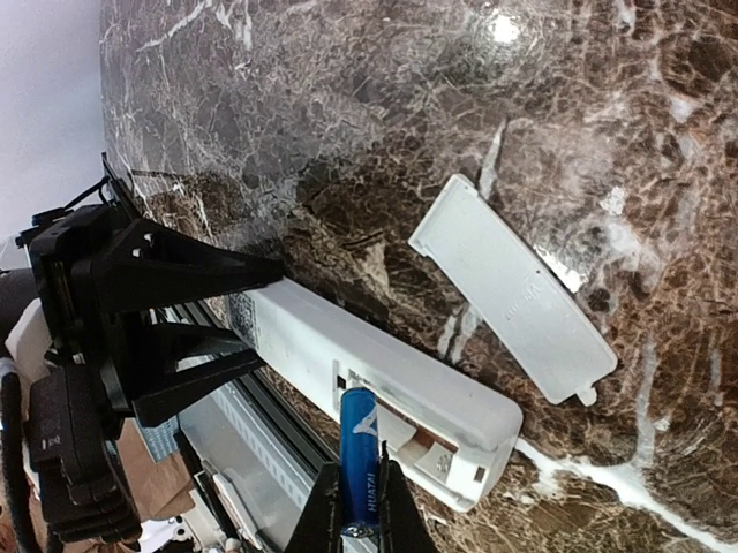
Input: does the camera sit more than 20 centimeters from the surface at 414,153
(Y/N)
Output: N
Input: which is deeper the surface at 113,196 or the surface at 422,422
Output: Probably the surface at 113,196.
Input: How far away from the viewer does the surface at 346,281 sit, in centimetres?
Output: Approximately 14.6 centimeters.
